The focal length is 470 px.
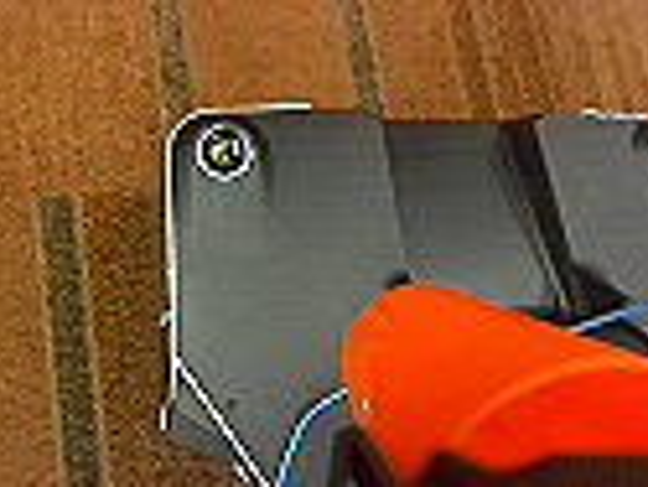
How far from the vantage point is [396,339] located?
0.157m

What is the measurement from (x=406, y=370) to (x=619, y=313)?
0.471 meters

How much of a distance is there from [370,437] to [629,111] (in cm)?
109.3

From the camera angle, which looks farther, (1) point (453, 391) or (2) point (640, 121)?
(2) point (640, 121)

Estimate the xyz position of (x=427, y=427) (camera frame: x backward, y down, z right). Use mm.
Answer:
(-115, 44, 25)

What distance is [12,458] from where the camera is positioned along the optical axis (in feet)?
1.951

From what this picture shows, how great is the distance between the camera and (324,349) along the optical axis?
41.8 cm

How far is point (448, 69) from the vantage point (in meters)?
0.882

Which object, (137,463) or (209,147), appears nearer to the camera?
(209,147)

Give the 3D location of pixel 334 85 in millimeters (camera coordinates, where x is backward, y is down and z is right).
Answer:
(-811, -272, 17)

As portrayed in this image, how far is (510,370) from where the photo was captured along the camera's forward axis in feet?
0.369

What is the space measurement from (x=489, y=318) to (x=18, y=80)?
2.546ft

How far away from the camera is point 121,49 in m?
0.717

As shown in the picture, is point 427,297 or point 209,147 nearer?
point 427,297

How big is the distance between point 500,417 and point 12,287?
0.688 meters

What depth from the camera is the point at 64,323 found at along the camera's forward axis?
2.082 feet

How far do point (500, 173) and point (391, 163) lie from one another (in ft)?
0.435

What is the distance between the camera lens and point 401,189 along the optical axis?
51.7 cm

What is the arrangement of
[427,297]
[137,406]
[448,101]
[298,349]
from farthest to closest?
[448,101] > [137,406] > [298,349] > [427,297]

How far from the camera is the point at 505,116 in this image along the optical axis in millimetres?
902

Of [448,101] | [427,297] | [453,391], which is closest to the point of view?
[453,391]

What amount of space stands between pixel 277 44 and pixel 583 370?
0.787m

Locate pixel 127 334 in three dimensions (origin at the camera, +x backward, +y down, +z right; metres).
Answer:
(-0.653, 0.130, -0.282)
